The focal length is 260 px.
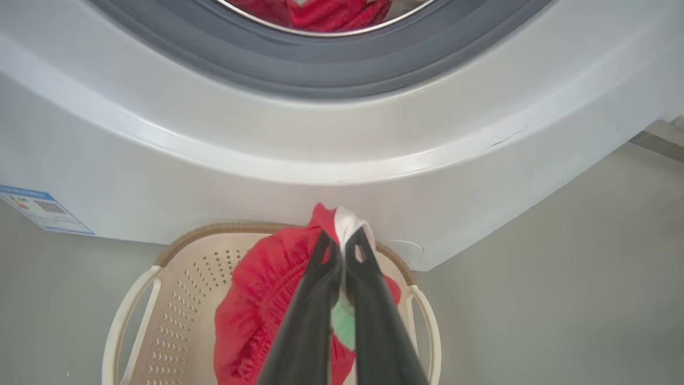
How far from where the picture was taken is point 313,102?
209 millimetres

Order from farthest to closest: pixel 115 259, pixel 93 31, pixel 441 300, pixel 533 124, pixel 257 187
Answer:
pixel 441 300 > pixel 115 259 > pixel 257 187 > pixel 533 124 > pixel 93 31

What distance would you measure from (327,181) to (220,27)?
0.499 feet

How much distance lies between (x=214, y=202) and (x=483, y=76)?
28.4 centimetres

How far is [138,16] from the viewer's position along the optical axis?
158mm

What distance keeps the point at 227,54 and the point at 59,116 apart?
0.144 metres

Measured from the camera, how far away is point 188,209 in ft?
0.993

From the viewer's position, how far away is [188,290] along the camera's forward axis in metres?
0.346

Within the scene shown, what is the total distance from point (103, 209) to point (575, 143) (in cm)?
50.1

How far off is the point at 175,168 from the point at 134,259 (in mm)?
233

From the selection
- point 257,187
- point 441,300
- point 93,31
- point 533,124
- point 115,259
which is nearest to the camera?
point 93,31

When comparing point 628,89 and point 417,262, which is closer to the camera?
point 628,89

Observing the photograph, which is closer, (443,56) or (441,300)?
(443,56)

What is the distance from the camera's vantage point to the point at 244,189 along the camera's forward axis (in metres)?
0.269

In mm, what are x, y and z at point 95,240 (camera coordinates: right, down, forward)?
(-368, 50, 374)

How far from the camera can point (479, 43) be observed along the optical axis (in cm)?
17.0

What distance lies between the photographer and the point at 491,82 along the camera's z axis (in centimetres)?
19.1

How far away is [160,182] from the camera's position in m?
0.259

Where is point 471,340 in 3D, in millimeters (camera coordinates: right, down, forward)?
(231, 241, 463)

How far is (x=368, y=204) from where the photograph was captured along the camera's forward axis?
0.298 m

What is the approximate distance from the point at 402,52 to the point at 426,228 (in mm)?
233

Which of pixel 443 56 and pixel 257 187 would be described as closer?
pixel 443 56

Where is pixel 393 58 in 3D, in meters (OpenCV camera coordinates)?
(0.034, -0.101, 0.174)
